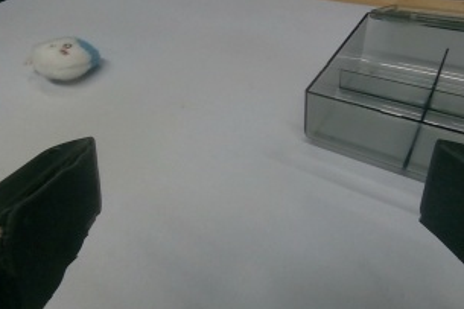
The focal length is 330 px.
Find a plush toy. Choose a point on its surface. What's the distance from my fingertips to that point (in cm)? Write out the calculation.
Where the fingertips would meet: pixel (252, 151), depth ~ 11.2 cm
Plush toy: pixel (63, 57), depth ~ 30.1 cm
Forward = object depth - fingertip depth = 30.1 - 11.2 = 18.9 cm
Right of the fingertips ~ -15.8 cm
Down from the fingertips ~ -7.5 cm
Straight-line distance = sqrt(forward**2 + right**2 + down**2) = sqrt(18.9**2 + (-15.8)**2 + (-7.5)**2) = 25.8 cm
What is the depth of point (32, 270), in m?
0.06
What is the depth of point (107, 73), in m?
0.33
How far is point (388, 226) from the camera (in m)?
0.17
